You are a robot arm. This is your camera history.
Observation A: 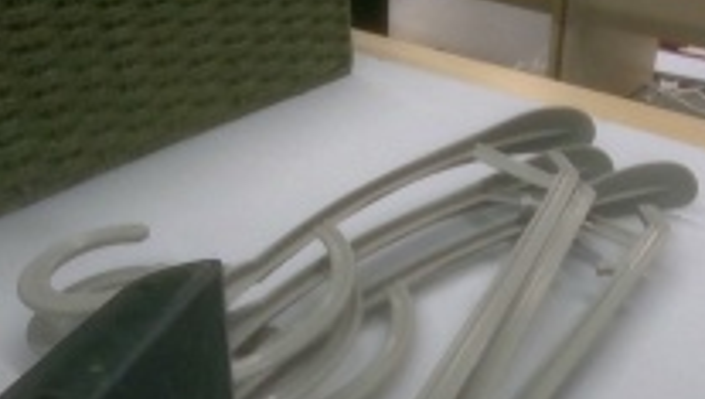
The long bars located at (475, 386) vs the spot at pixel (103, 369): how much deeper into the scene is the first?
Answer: 0.184 m
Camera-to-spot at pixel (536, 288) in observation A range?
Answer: 0.294 m
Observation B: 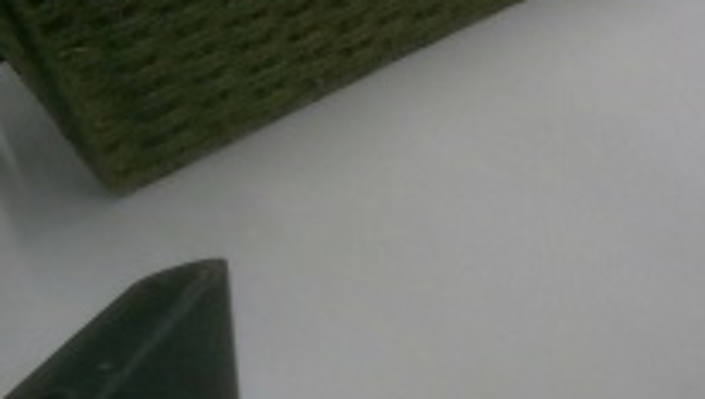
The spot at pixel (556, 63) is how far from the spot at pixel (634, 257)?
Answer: 0.152 m
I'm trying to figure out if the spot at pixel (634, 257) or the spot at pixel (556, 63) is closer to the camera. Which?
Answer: the spot at pixel (634, 257)
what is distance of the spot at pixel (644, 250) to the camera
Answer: 0.268 m
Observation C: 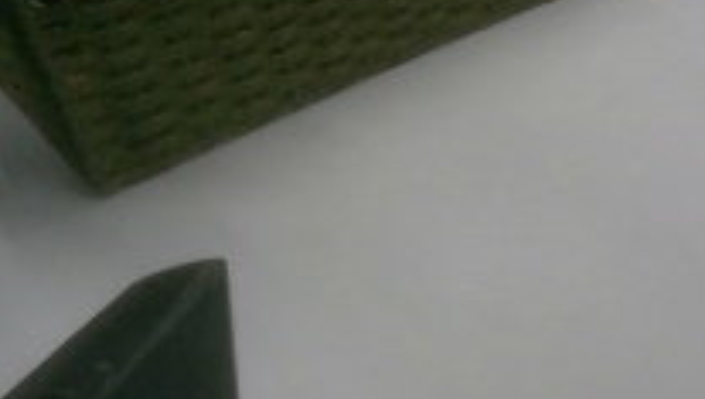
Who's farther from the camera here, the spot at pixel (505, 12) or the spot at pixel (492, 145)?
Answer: the spot at pixel (505, 12)
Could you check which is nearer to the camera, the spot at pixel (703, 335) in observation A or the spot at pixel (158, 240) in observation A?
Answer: the spot at pixel (703, 335) in observation A
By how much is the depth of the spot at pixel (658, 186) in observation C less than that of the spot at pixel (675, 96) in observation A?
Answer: 1.903 m
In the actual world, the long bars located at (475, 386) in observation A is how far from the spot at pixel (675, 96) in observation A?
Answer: 2.220 m
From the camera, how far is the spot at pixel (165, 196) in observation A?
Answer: 0.424 m
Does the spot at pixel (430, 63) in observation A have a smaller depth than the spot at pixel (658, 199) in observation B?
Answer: no
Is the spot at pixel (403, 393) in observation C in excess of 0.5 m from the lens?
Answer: no
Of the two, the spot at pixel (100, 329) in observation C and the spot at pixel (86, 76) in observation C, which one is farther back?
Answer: the spot at pixel (86, 76) in observation C
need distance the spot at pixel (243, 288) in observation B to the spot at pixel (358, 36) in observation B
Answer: 0.163 m
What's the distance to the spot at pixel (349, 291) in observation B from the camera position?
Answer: 0.284 m
